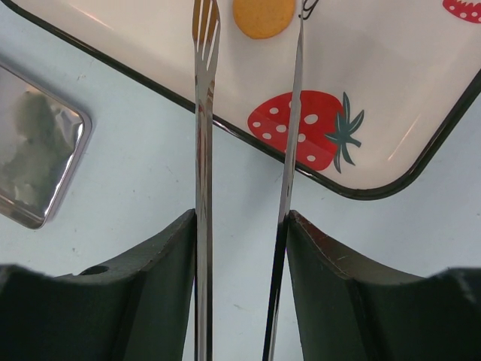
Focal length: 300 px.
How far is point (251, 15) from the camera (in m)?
0.205
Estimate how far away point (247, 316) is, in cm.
27.1
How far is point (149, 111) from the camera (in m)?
0.235
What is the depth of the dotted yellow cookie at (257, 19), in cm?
21.1
